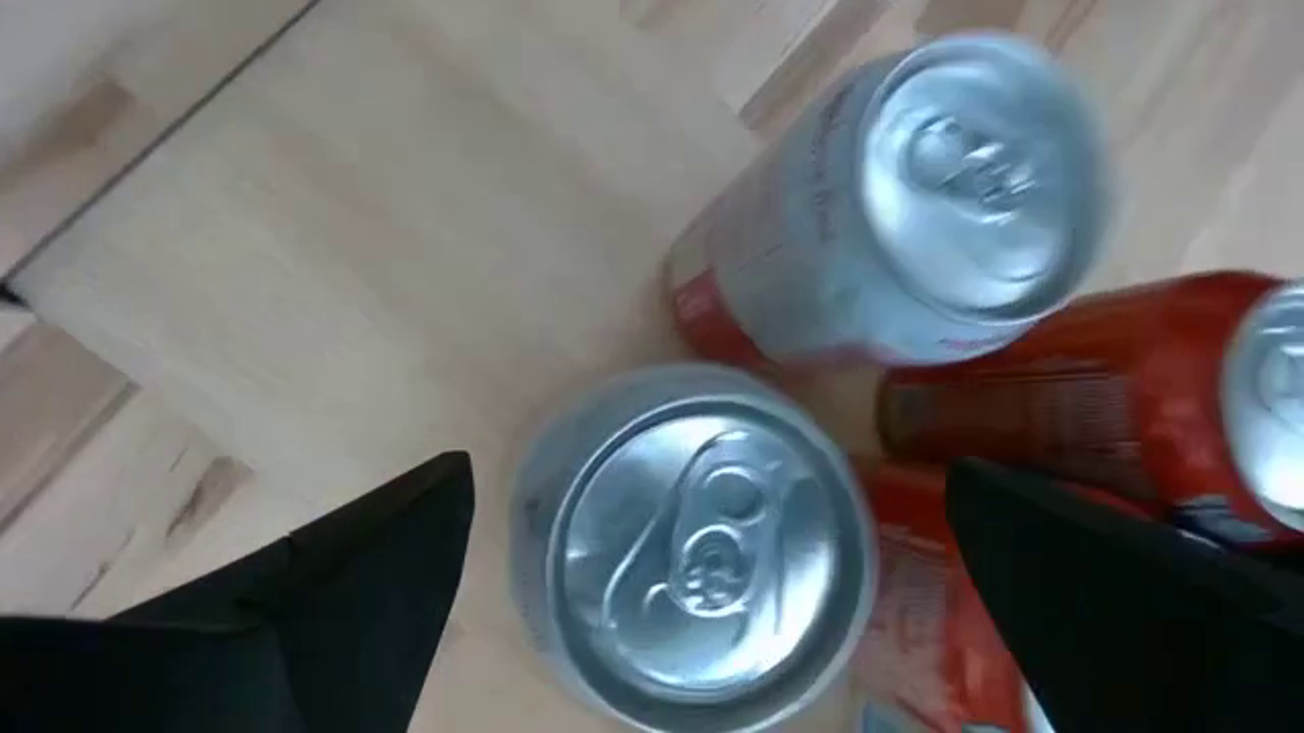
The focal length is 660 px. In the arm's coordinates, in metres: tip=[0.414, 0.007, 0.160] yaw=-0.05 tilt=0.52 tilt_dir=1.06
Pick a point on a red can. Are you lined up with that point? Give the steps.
Red can: at (1137, 400)
Where the gripper would land: (728, 477)
Error right in the image ≈ 0.098 m
Error up in the image ≈ 0.014 m
Image right, in the arm's axes = (cos(yaw), sin(yaw)) = (cos(-0.05), sin(-0.05)) = (0.999, -0.050)
Image up, in the arm's axes = (-sin(yaw), cos(yaw)) = (0.050, 0.999)
Move = error right * image right + error up * image up = 0.098 * (0.999, -0.050) + 0.014 * (0.050, 0.999) = (0.099, 0.009) m
New position = tip + move = (0.414, 0.007) + (0.099, 0.009) = (0.513, 0.016) m
Distance to move = sqrt(0.099^2 + 0.009^2) = 0.099 m
Lined up (within 0.02 m)? 0.099 >= 0.02, so no
